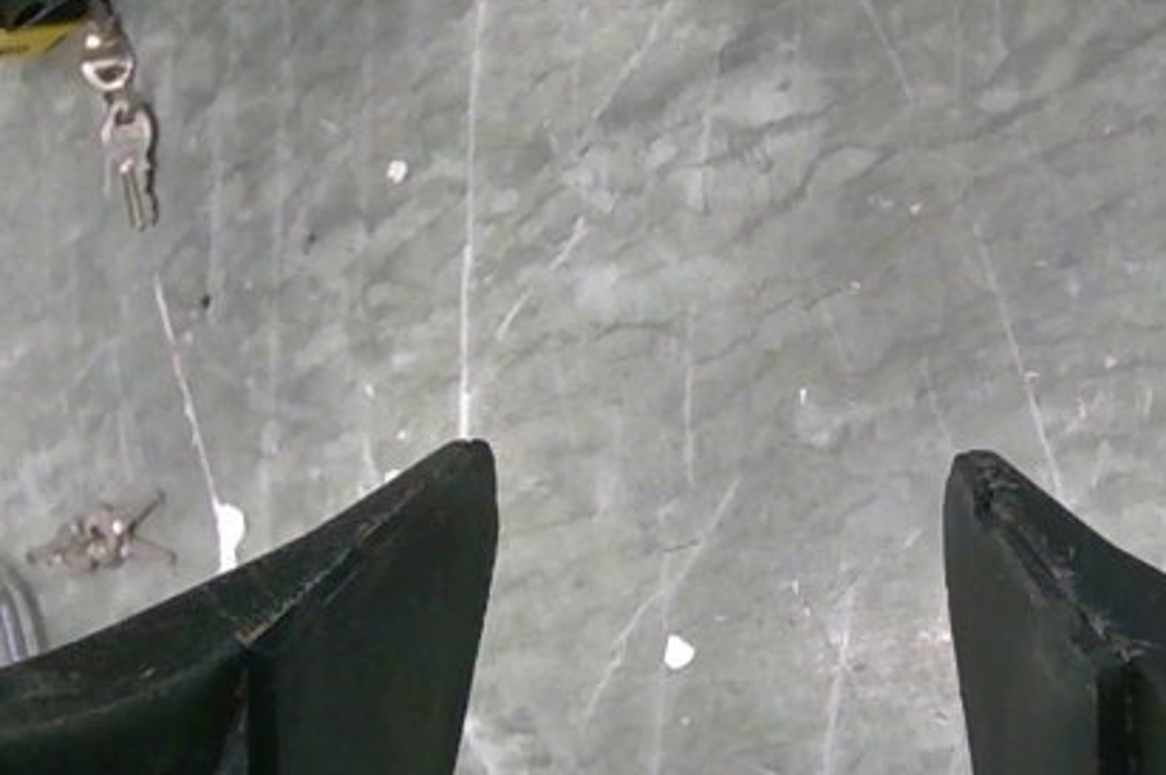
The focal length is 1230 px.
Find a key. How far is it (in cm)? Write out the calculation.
Location: (125, 137)
Opposite edges: (127, 100), (131, 224)
Size in the image = sqrt((131 - 127)**2 + (224 - 100)**2) = 124 px
True size ~ 4.1 cm
Depth = focal length * true size / size in the image = 1230 * 4.1 / 124 = 40.7 cm
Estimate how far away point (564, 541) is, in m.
0.352
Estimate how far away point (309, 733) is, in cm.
8.7
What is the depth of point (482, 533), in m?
0.142
